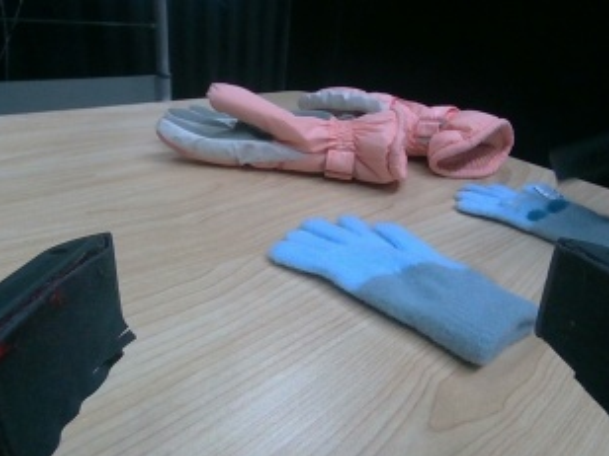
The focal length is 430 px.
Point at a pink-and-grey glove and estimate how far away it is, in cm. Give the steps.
Location: (252, 133)
Edges: (164, 114), (404, 153)
Size in the image = √((404 − 164)² + (153 − 114)²) = 243 px
Real size ≈ 19.6 cm
Distance = focal length × real size / size in the image = 430 × 19.6 / 243 = 34.7 cm
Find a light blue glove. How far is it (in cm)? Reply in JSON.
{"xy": [530, 208], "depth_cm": 31.9}
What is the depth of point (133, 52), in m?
1.60
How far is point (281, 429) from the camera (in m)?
0.15
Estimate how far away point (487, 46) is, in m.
0.66
